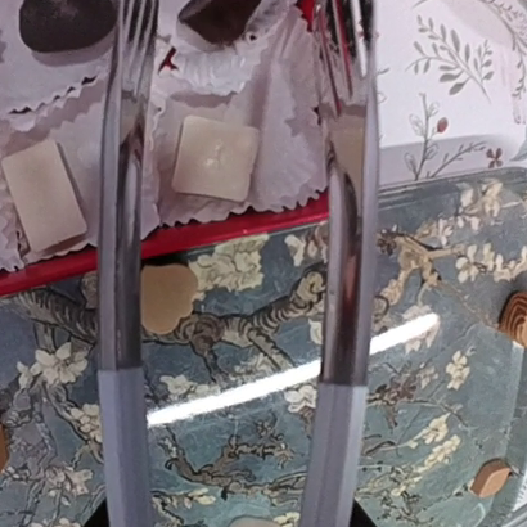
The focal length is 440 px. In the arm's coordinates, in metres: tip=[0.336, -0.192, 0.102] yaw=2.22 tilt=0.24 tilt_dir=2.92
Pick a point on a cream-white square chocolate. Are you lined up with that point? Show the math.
Cream-white square chocolate: pixel (216, 157)
Going straight down, the gripper lands at: (188, 337)
Gap right in the picture ≈ 0.011 m
Gap up in the picture ≈ 0.073 m
Picture right, in the arm's axes = (cos(yaw), sin(yaw)) = (cos(2.22), sin(2.22)) = (-0.605, 0.797)
Picture up, in the arm's axes = (-sin(yaw), cos(yaw)) = (-0.797, -0.605)
Move = gap right × picture right + gap up × picture up = 0.011 × (-0.605, 0.797) + 0.073 × (-0.797, -0.605) = (-0.065, -0.035) m
Target = tip + move = (0.336, -0.192) + (-0.065, -0.035) = (0.271, -0.227) m
Distance to move = √((-0.065)² + (-0.035)²) = 0.074 m
Lined up (within 0.02 m)? 0.074 ≥ 0.02, so no
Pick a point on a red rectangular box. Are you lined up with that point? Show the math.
Red rectangular box: pixel (14, 283)
Going straight down, the gripper lands at: (188, 337)
Gap right in the picture ≈ -0.054 m
Gap up in the picture ≈ 0.041 m
Picture right, in the arm's axes = (cos(yaw), sin(yaw)) = (cos(2.22), sin(2.22)) = (-0.605, 0.797)
Picture up, in the arm's axes = (-sin(yaw), cos(yaw)) = (-0.797, -0.605)
Move = gap right × picture right + gap up × picture up = -0.054 × (-0.605, 0.797) + 0.041 × (-0.797, -0.605) = (0.000, -0.068) m
Target = tip + move = (0.336, -0.192) + (0.000, -0.068) = (0.336, -0.260) m
Distance to move = √(0.000² + (-0.068)²) = 0.068 m
Lined up (within 0.02 m)? 0.068 ≥ 0.02, so no
